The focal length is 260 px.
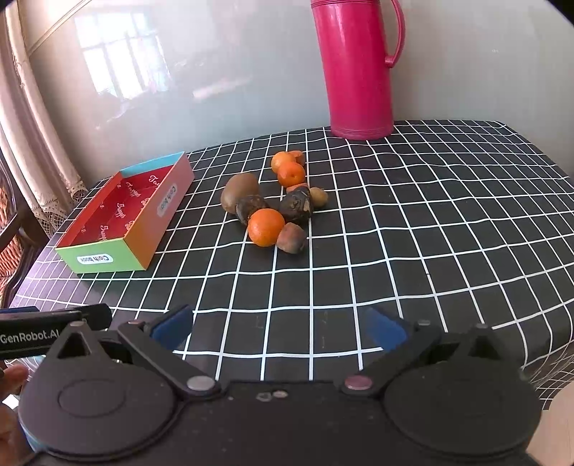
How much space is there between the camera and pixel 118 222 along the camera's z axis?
421 millimetres

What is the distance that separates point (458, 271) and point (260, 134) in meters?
0.515

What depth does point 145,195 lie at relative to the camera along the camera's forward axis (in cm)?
47.2

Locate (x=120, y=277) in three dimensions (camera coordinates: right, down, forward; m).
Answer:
(-0.218, 0.046, 0.315)

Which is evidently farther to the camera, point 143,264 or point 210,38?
point 210,38

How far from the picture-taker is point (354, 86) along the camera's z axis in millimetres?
406

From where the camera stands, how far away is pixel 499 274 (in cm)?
20.4

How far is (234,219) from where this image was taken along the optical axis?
1.162 ft

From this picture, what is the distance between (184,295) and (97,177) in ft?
2.229

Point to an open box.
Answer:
[108,259]

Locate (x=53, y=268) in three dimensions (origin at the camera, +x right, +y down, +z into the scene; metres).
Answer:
(-0.431, 0.048, 0.368)

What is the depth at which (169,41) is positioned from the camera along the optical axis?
1.427ft

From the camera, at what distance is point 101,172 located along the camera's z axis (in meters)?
0.668

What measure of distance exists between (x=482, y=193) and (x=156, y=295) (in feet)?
1.473

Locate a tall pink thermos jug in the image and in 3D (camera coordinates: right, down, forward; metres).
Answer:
(359, 68), at (0.136, -0.305, 0.380)

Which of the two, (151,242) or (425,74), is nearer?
(151,242)

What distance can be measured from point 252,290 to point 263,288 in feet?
0.040

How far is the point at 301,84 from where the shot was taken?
1.646 ft

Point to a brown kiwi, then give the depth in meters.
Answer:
(239,191), 0.335 meters

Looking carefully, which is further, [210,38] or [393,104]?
[393,104]
